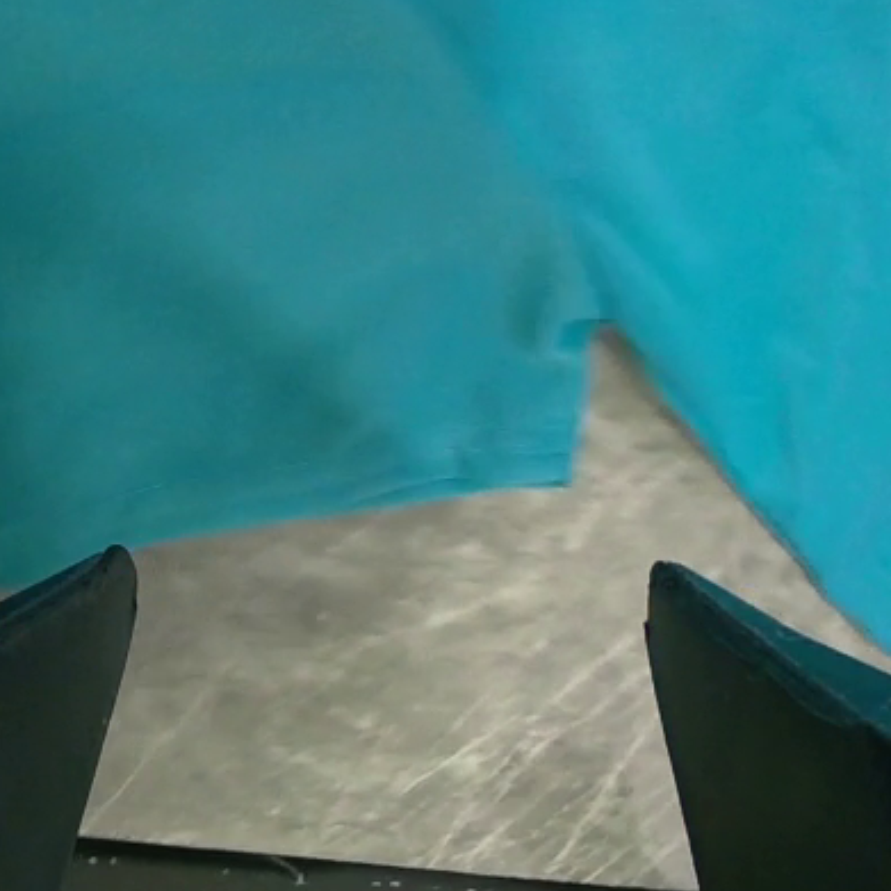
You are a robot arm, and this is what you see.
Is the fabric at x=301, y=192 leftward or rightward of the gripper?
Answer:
Left
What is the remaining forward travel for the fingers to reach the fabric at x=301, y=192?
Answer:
6.0 cm
